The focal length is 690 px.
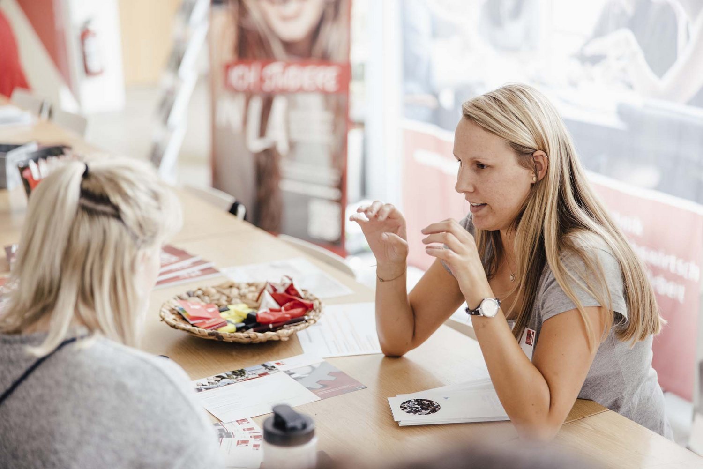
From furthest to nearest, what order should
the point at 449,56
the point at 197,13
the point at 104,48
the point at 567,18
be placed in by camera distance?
the point at 104,48 → the point at 197,13 → the point at 449,56 → the point at 567,18

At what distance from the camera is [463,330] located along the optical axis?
190 cm

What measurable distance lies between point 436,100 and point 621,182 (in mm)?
1392

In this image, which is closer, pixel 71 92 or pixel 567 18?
pixel 567 18

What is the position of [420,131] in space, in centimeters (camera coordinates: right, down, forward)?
(42, -63, 421)

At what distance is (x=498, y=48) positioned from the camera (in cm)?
360

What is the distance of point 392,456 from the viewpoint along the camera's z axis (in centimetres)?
126

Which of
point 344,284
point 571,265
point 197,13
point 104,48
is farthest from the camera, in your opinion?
point 104,48

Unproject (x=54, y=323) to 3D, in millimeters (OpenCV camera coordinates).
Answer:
(-406, 121, 943)

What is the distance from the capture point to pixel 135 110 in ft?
24.7

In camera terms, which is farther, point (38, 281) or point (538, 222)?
point (538, 222)

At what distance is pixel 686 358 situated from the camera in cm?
271

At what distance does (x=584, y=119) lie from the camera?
309 cm

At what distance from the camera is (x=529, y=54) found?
11.2 feet

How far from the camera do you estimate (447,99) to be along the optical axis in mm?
3955

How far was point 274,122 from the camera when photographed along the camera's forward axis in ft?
14.4

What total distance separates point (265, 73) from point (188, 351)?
9.74 feet

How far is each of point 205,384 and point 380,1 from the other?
11.1 feet

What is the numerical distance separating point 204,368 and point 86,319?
0.63m

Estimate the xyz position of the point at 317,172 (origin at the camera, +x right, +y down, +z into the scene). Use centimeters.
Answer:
(-21, -39, 431)

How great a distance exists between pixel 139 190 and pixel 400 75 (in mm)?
3495

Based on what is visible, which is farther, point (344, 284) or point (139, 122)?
point (139, 122)

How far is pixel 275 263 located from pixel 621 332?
1.16 m
